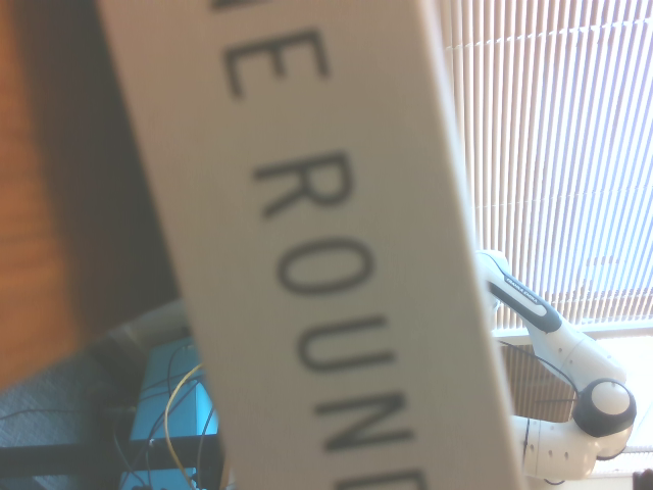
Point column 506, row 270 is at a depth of 1.49m.
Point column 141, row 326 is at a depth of 2.42m.
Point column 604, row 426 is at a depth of 1.24m.
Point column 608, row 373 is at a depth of 1.30m.
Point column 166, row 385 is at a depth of 2.25m.
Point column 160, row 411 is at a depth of 2.14m.
